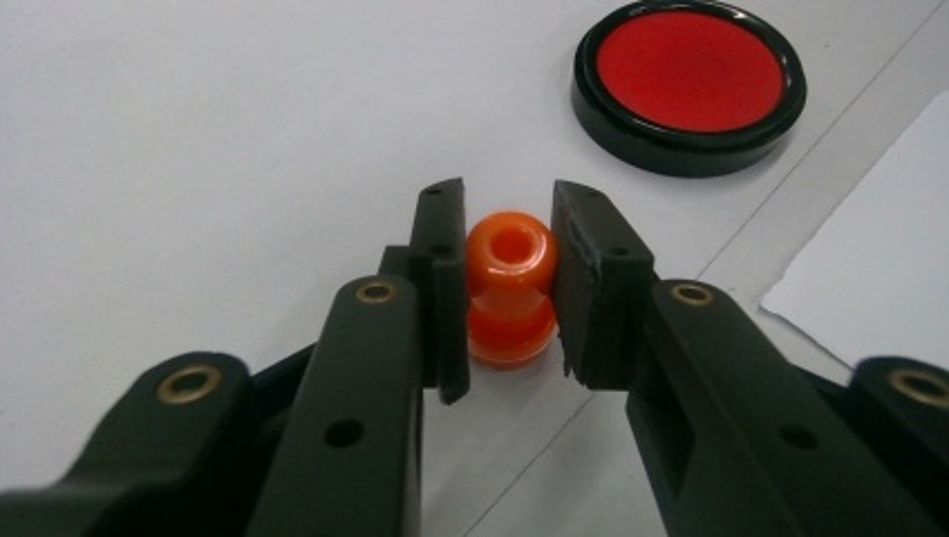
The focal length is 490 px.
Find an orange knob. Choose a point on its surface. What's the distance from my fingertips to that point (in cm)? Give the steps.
Where the fingertips would meet: at (496, 247), depth ~ 10.8 cm
Orange knob: at (511, 247), depth ~ 10.3 cm
Forward = object depth - fingertip depth = 10.3 - 10.8 = -0.5 cm
Right of the fingertips ~ 0.3 cm
Down from the fingertips ~ 0.0 cm
Total distance = sqrt(forward**2 + right**2 + down**2) = sqrt((-0.5)**2 + 0.3**2 + 0.0**2) = 0.6 cm
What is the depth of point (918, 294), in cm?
12.2
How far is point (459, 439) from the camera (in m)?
0.110
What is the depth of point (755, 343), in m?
0.065
